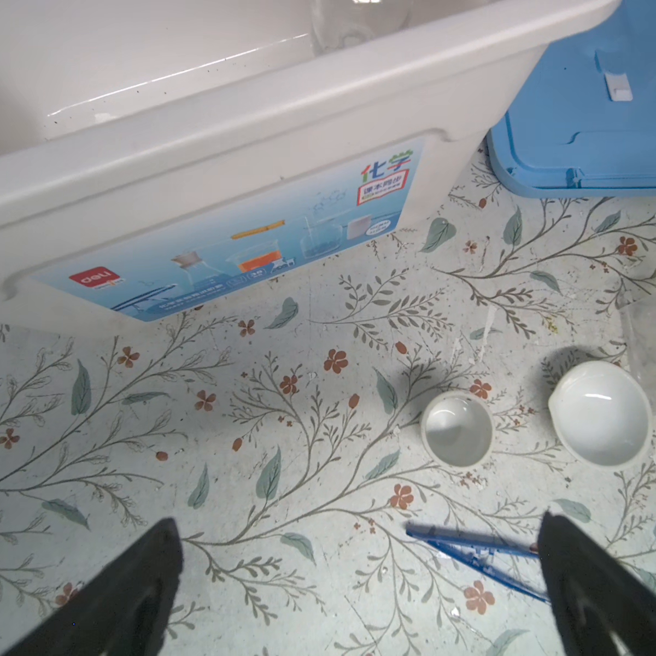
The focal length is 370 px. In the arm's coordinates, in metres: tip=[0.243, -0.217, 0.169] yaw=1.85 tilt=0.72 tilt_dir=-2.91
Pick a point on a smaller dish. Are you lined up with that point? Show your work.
Smaller dish: at (598, 402)
Spot straight below the gripper: (346, 472)
Error right in the image ≈ 0.173 m
Error up in the image ≈ 0.043 m
Image right, in the arm's axes = (cos(yaw), sin(yaw)) = (cos(1.85), sin(1.85)) = (-0.276, 0.961)
Image up, in the arm's axes = (-sin(yaw), cos(yaw)) = (-0.961, -0.276)
Move = error right · image right + error up · image up = 0.173 · (-0.276, 0.961) + 0.043 · (-0.961, -0.276) = (-0.089, 0.154) m
Target = tip + move = (0.243, -0.217) + (-0.089, 0.154) = (0.154, -0.063) m
Distance to move = √((-0.089)² + 0.154²) = 0.178 m
Lined up (within 0.02 m)? 0.178 ≥ 0.02, so no
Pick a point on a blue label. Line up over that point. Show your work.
Blue label: at (158, 274)
Spot straight below the gripper: (346, 472)
Error right in the image ≈ -0.099 m
Error up in the image ≈ 0.099 m
Image right, in the arm's axes = (cos(yaw), sin(yaw)) = (cos(1.85), sin(1.85)) = (-0.276, 0.961)
Image up, in the arm's axes = (-sin(yaw), cos(yaw)) = (-0.961, -0.276)
Move = error right · image right + error up · image up = -0.099 · (-0.276, 0.961) + 0.099 · (-0.961, -0.276) = (-0.068, -0.122) m
Target = tip + move = (0.243, -0.217) + (-0.068, -0.122) = (0.175, -0.339) m
Distance to move = √((-0.068)² + (-0.122)²) = 0.140 m
Lined up already (within 0.02 m)? 0.140 ≥ 0.02, so no
